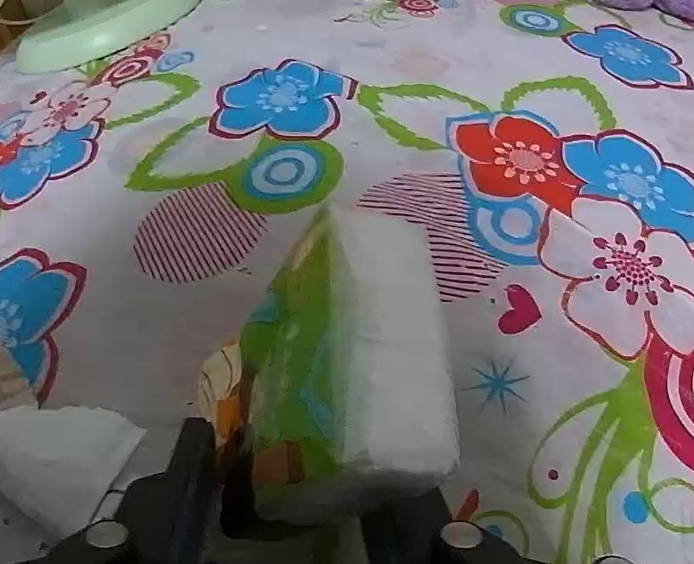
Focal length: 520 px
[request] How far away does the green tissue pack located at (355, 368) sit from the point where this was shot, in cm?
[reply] 8.1 centimetres
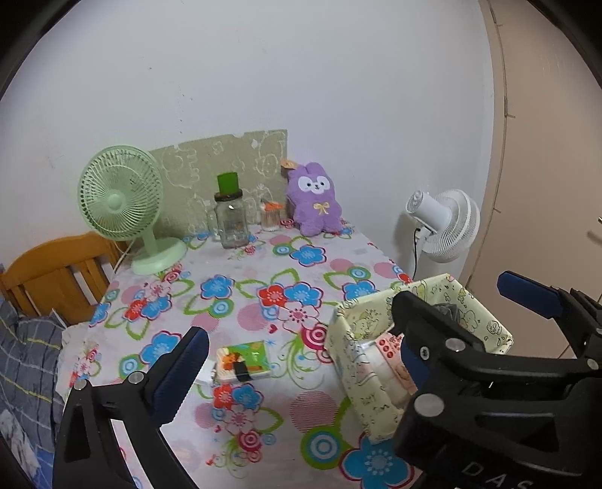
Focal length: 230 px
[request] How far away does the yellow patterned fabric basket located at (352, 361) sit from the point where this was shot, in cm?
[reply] 21.6 centimetres
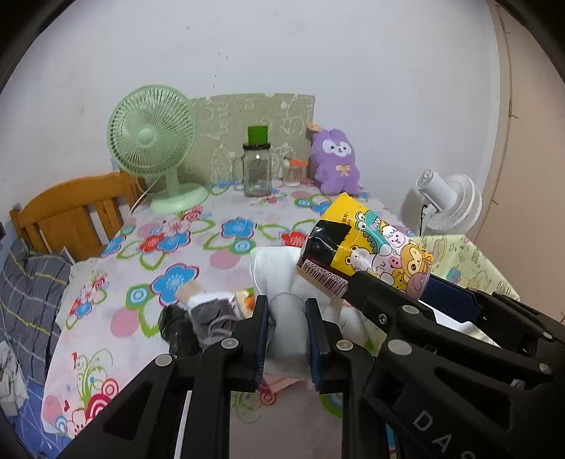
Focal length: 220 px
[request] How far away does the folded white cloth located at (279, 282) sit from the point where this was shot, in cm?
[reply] 12.0 centimetres
